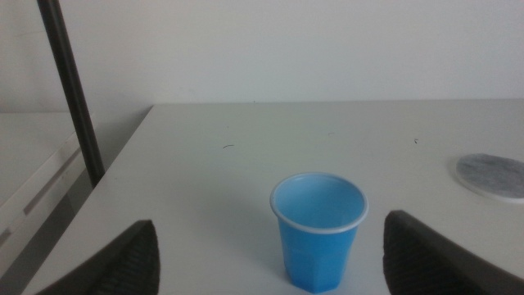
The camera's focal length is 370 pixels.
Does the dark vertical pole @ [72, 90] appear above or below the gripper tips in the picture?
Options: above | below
above
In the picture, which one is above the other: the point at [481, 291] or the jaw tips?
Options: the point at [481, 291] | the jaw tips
the jaw tips
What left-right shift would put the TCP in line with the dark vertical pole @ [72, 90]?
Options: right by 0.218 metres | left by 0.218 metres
left by 0.218 metres
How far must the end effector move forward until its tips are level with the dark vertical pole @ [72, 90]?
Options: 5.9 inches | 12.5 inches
12.5 inches
